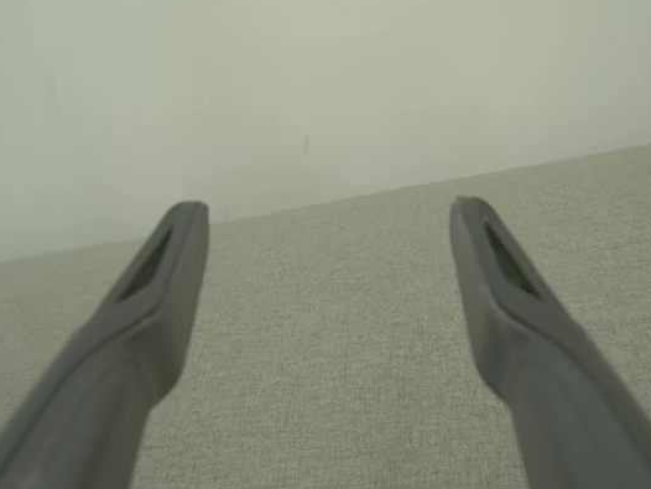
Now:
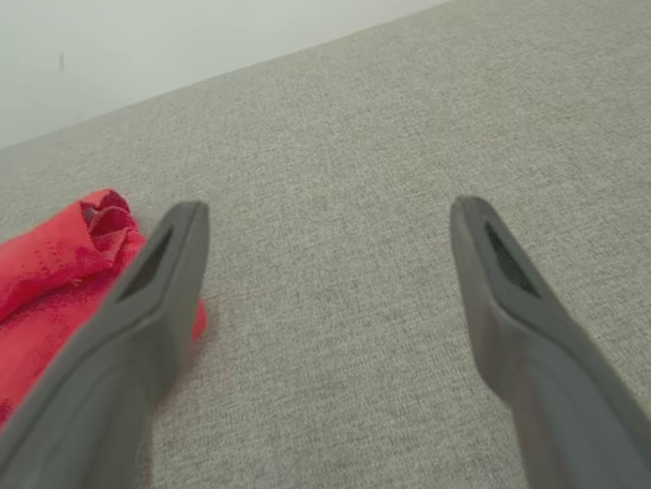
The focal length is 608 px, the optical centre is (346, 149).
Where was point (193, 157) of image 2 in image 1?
hidden
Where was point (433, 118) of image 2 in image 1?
out of view
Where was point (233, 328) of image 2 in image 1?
hidden
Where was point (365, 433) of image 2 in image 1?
out of view
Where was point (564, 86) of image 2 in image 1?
out of view
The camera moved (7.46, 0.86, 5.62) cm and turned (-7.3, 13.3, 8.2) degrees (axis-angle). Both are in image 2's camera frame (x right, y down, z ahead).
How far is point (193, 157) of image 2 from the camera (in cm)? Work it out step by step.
Same point in image 1: hidden, so can't triangulate
Depth ≈ 32.7 cm
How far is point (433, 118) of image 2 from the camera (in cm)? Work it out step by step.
Same point in image 1: out of view, so can't triangulate
Depth ≈ 30.4 cm
